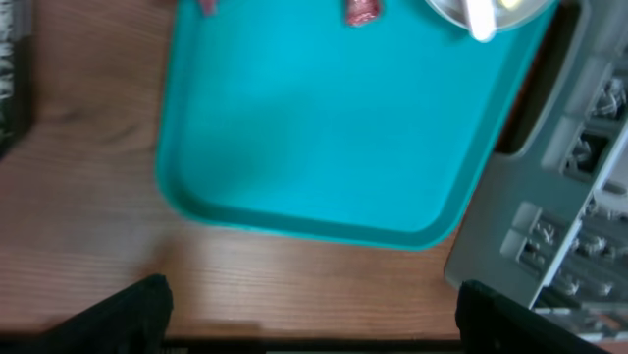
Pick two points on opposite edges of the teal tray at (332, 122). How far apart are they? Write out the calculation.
True size ≈ 19.5 cm
Edges: (348, 242), (359, 28)
Size in the image = sqrt((359 - 348)^2 + (242 - 28)^2) = 214 px
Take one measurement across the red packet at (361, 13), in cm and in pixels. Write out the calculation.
True size ≈ 2.5 cm
Edges: (346, 13), (380, 13)
Size in the image = 380 - 346 = 34 px
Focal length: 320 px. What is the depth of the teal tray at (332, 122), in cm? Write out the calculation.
Depth = focal length * true size / size in the image = 320 * 19.5 / 214 = 29.2 cm
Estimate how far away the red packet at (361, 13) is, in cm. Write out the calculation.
Depth = focal length * true size / size in the image = 320 * 2.5 / 34 = 23.5 cm
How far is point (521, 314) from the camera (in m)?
0.070
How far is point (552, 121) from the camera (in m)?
0.296
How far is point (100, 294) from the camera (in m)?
0.279
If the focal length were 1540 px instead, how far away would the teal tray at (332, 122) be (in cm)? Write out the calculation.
Depth = focal length * true size / size in the image = 1540 * 19.5 / 214 = 140.3 cm
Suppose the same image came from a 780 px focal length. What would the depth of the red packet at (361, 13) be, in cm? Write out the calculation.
Depth = focal length * true size / size in the image = 780 * 2.5 / 34 = 57.4 cm
